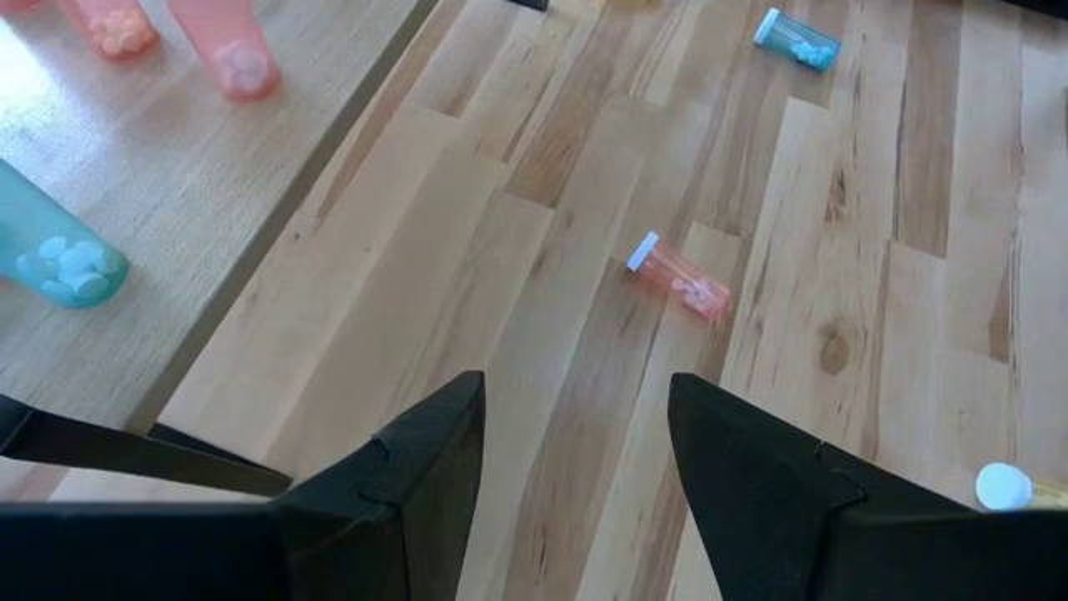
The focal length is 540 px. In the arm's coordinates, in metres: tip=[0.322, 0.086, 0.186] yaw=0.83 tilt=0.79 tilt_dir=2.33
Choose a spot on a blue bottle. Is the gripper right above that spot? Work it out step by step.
Blue bottle: at (57, 257)
Spot straight below the gripper: (532, 497)
Gap right in the picture ≈ -0.146 m
Gap up in the picture ≈ 0.049 m
Picture right, in the arm's axes = (cos(yaw), sin(yaw)) = (cos(0.83), sin(0.83)) = (0.675, 0.738)
Picture up, in the arm's axes = (-sin(yaw), cos(yaw)) = (-0.738, 0.675)
Move = gap right · picture right + gap up · picture up = -0.146 · (0.675, 0.738) + 0.049 · (-0.738, 0.675) = (-0.135, -0.075) m
Goal = tip + move = (0.322, 0.086) + (-0.135, -0.075) = (0.187, 0.011) m
Length of the move = √((-0.135)² + (-0.075)²) = 0.154 m
Lined up (within 0.02 m)? 0.154 ≥ 0.02, so no
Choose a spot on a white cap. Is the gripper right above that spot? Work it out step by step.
White cap: at (1003, 483)
Spot straight below the gripper: (532, 497)
Gap right in the picture ≈ 0.257 m
Gap up in the picture ≈ 0.006 m
Picture right, in the arm's axes = (cos(yaw), sin(yaw)) = (cos(0.83), sin(0.83)) = (0.675, 0.738)
Picture up, in the arm's axes = (-sin(yaw), cos(yaw)) = (-0.738, 0.675)
Move = gap right · picture right + gap up · picture up = 0.257 · (0.675, 0.738) + 0.006 · (-0.738, 0.675) = (0.169, 0.194) m
Goal = tip + move = (0.322, 0.086) + (0.169, 0.194) = (0.491, 0.280) m
Length of the move = √(0.169² + 0.194²) = 0.257 m
Lined up (within 0.02 m)? 0.257 ≥ 0.02, so no
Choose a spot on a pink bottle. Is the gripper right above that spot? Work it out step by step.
Pink bottle: at (661, 266)
Spot straight below the gripper: (532, 497)
Gap right in the picture ≈ 0.080 m
Gap up in the picture ≈ 0.137 m
Picture right, in the arm's axes = (cos(yaw), sin(yaw)) = (cos(0.83), sin(0.83)) = (0.675, 0.738)
Picture up, in the arm's axes = (-sin(yaw), cos(yaw)) = (-0.738, 0.675)
Move = gap right · picture right + gap up · picture up = 0.080 · (0.675, 0.738) + 0.137 · (-0.738, 0.675) = (-0.047, 0.152) m
Goal = tip + move = (0.322, 0.086) + (-0.047, 0.152) = (0.275, 0.238) m
Length of the move = √((-0.047)² + 0.152²) = 0.159 m
Lined up (within 0.02 m)? 0.159 ≥ 0.02, so no
